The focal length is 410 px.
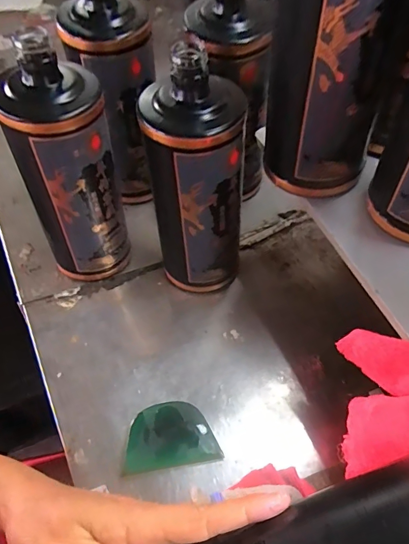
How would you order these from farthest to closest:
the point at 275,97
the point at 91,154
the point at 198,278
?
1. the point at 198,278
2. the point at 91,154
3. the point at 275,97

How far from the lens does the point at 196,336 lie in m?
0.392

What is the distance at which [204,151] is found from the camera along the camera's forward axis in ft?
1.055

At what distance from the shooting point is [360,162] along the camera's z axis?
0.329m

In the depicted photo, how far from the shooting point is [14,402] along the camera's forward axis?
0.686 metres

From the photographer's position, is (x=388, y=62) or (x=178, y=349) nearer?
(x=388, y=62)

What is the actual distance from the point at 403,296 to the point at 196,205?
17.3 centimetres

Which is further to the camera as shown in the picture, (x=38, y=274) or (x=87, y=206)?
(x=38, y=274)

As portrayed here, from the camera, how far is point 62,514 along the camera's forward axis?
0.610ft

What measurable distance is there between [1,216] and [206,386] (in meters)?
0.314

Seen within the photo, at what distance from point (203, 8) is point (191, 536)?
0.413m

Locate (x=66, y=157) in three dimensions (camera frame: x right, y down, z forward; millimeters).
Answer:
(-104, -79, 345)

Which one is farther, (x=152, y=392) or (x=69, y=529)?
(x=152, y=392)

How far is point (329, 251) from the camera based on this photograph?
465 mm

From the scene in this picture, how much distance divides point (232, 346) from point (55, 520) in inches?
9.11

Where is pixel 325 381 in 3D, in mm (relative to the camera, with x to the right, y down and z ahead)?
(111, 102, 358)

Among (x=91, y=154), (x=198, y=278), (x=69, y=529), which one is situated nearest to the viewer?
(x=69, y=529)

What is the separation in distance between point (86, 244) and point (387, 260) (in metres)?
0.264

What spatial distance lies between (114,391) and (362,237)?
0.242 meters

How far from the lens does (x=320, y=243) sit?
47.7cm

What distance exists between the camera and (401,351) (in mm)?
249

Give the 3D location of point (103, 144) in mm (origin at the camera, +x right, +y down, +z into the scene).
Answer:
(-79, -92, 360)

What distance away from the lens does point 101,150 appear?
35.8cm
